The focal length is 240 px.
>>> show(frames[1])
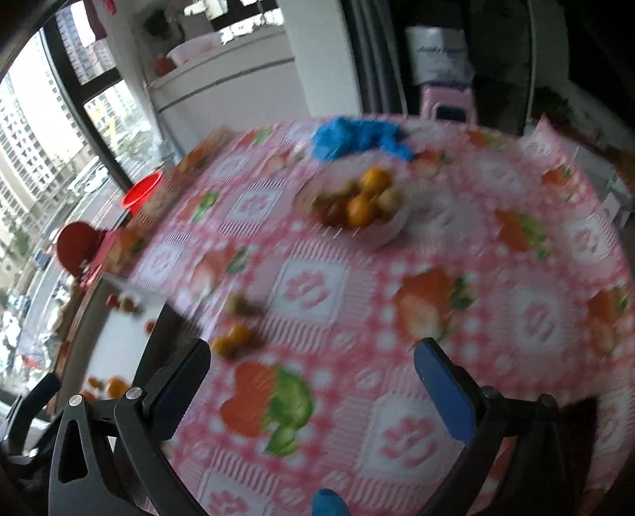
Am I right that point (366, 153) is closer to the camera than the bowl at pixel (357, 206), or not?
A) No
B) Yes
A
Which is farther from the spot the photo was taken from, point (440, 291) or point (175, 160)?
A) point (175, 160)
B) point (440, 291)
A
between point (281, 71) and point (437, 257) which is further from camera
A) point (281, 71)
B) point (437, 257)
A
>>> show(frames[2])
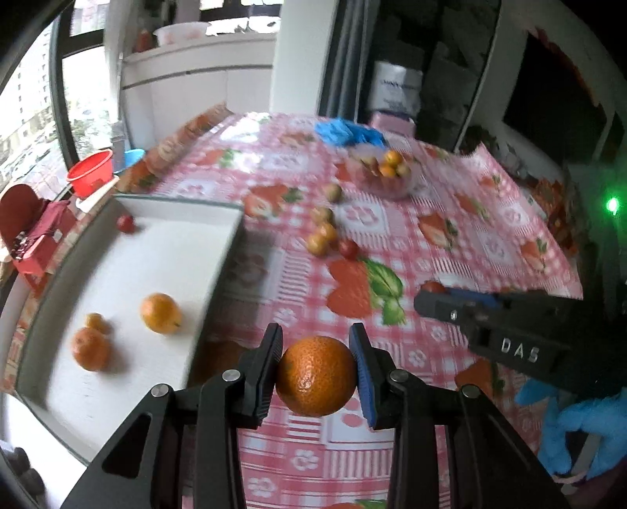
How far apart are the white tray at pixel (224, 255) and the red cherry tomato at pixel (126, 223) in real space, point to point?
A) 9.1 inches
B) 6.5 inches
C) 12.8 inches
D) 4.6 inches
B
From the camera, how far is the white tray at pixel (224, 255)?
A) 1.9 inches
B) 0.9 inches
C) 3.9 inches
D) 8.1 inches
D
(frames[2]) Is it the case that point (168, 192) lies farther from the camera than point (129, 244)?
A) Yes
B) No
A
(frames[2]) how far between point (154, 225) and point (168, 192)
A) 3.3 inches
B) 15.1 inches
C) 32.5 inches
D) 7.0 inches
A
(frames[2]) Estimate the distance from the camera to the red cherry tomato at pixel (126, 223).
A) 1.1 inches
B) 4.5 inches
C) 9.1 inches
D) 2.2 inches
C
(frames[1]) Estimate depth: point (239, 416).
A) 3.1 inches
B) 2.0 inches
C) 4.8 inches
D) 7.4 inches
D
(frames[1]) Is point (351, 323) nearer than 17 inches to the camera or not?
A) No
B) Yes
B
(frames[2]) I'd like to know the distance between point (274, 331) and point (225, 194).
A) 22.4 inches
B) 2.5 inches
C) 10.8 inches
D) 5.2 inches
C
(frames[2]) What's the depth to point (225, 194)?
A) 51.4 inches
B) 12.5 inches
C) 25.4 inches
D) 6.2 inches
B
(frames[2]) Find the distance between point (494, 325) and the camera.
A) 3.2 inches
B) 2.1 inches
A
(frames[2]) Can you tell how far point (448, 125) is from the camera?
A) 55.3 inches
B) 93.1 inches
A
